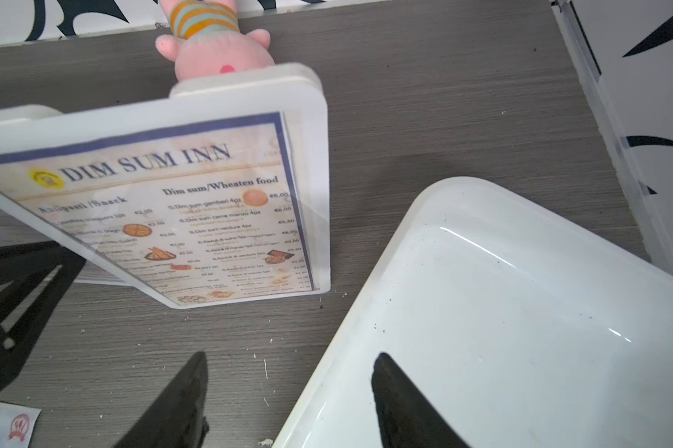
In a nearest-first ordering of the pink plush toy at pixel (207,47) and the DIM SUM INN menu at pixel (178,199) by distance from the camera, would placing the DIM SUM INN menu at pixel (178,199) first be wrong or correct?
Correct
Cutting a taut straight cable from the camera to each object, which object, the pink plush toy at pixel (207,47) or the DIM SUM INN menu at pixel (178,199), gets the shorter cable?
The DIM SUM INN menu
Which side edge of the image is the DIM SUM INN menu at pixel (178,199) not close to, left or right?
Right
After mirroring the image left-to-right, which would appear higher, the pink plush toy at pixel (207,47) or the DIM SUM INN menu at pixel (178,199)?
The pink plush toy
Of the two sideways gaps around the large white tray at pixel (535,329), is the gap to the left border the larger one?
Yes
